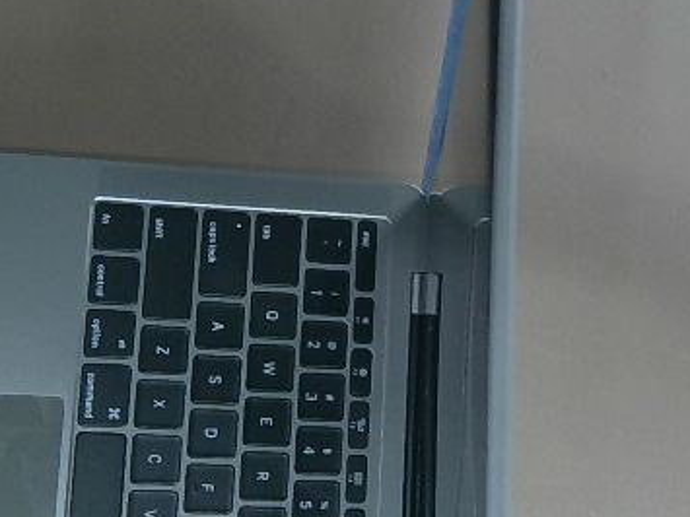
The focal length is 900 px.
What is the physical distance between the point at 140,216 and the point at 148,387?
61 millimetres

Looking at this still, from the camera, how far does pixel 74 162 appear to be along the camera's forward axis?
33.4cm

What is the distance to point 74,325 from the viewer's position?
32.5 centimetres

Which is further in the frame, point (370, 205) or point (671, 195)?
point (671, 195)

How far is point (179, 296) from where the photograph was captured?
0.33 m

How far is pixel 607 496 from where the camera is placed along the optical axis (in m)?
0.35

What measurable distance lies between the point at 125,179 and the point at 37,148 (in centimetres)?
3.3

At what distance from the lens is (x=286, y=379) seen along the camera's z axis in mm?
332

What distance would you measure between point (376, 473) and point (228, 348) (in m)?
0.07

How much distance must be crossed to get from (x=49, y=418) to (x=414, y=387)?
0.13 metres

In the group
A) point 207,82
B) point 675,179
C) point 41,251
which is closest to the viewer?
point 41,251

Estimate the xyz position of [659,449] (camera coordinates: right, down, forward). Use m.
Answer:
(0.128, 0.078, 0.354)

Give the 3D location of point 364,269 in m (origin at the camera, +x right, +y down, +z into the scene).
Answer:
(0.007, 0.004, 0.343)

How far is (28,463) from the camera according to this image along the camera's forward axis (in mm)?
315

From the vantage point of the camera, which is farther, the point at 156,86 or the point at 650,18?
the point at 650,18

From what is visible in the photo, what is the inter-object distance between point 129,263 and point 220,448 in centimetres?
7.4

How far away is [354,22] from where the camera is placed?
1.191 feet

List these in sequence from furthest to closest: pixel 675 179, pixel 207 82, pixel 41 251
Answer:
pixel 675 179 > pixel 207 82 > pixel 41 251

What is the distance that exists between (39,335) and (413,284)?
134mm

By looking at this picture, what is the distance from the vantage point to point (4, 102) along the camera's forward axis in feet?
1.11

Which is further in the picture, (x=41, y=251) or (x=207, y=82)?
(x=207, y=82)

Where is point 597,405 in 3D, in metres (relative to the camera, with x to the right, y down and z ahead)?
(0.101, 0.059, 0.353)

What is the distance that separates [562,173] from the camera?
366 millimetres
